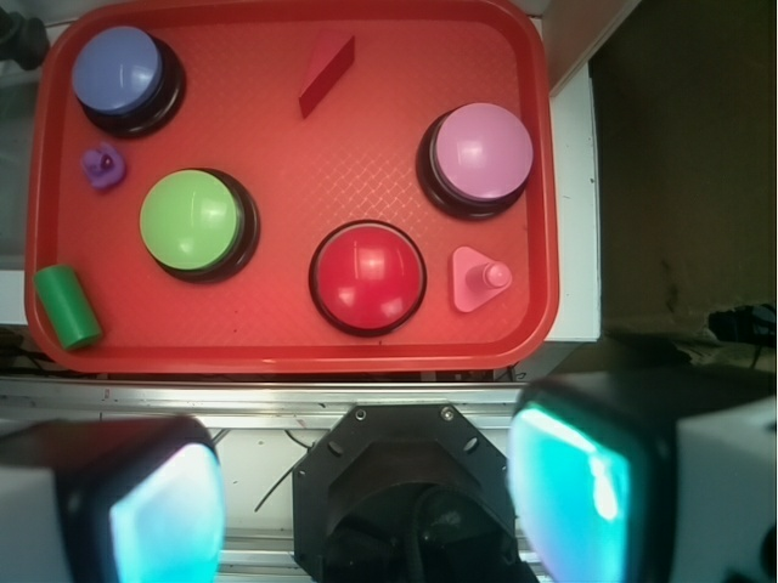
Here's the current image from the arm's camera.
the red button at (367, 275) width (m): 0.080
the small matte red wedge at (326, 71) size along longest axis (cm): 5.2
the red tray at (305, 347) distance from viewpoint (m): 0.297
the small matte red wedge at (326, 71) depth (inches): 11.4
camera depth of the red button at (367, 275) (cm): 27.1
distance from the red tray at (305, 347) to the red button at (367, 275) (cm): 7.5
